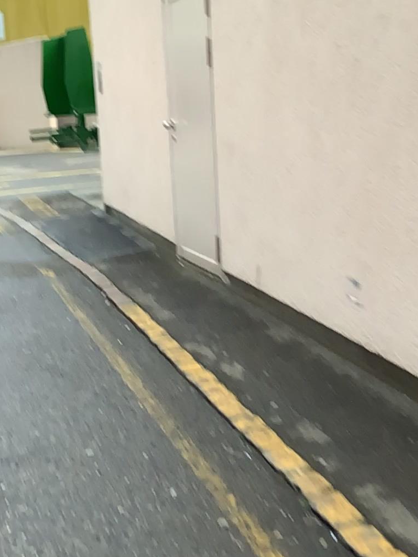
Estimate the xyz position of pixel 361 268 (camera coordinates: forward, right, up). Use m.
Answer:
(4.08, 0.70, 0.05)

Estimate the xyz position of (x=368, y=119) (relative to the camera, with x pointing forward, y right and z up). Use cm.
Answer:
(383, 69, 69)

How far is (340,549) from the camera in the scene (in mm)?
2744

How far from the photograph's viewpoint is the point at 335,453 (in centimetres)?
335

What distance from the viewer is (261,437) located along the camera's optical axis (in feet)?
11.7

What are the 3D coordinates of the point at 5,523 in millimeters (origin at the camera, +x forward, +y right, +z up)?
(2906, -674, -812)

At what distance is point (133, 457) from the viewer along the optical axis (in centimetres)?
341

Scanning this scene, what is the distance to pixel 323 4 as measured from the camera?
13.4 ft

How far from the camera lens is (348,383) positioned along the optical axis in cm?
412

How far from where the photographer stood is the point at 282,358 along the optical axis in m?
4.56

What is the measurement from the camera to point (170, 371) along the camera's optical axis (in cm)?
444

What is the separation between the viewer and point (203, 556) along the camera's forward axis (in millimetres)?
2692
